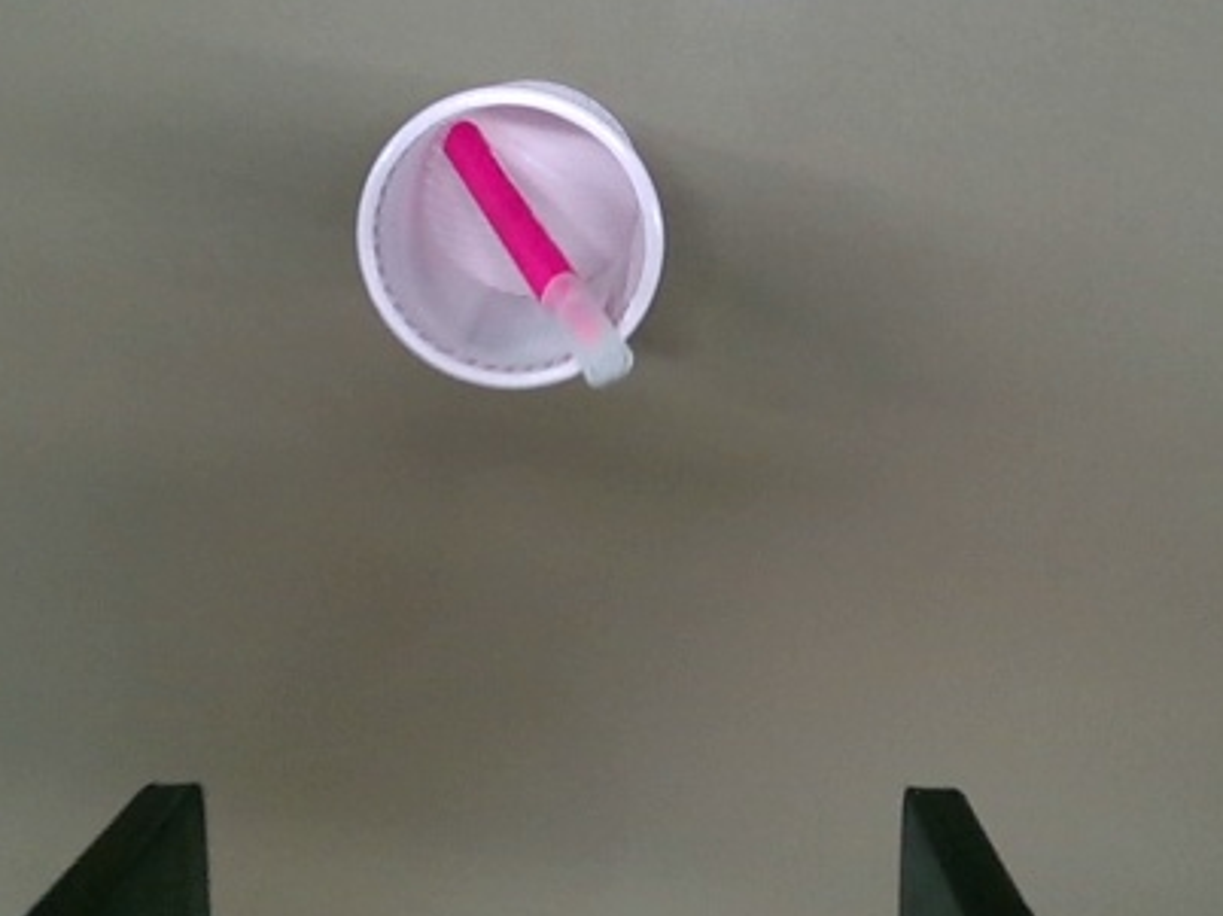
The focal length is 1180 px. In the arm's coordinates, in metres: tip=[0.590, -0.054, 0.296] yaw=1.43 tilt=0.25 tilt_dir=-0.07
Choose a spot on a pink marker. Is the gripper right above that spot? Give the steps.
Pink marker: at (600, 348)
Going straight down, the gripper lands at: (584, 363)
Gap right in the image ≈ 0.005 m
Gap up in the image ≈ 0.005 m
Image right, in the arm's axes = (cos(yaw), sin(yaw)) = (cos(1.43), sin(1.43)) = (0.140, 0.990)
Image up, in the arm's axes = (-sin(yaw), cos(yaw)) = (-0.990, 0.140)
Move = gap right × image right + gap up × image up = 0.005 × (0.140, 0.990) + 0.005 × (-0.990, 0.140) = (-0.004, 0.006) m
New position = tip + move = (0.590, -0.054) + (-0.004, 0.006) = (0.586, -0.048) m
Distance to move = √((-0.004)² + 0.006²) = 0.007 m
Lined up (within 0.02 m)? 0.007 < 0.02, so yes
